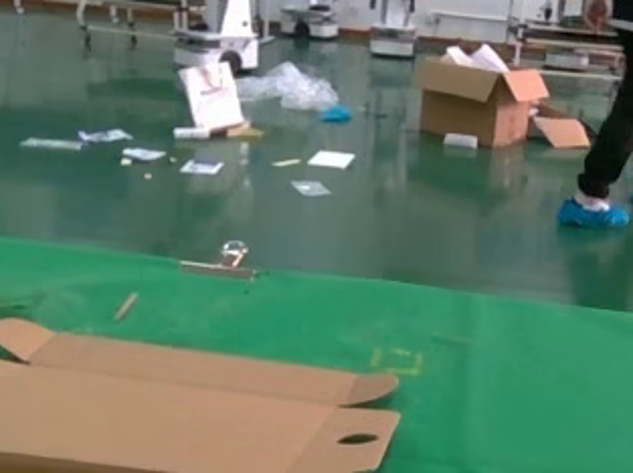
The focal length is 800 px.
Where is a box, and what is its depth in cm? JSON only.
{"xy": [482, 104], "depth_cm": 411.8}
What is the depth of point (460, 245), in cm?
301.7
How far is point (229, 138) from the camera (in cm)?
396.0
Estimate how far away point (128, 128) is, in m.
3.92
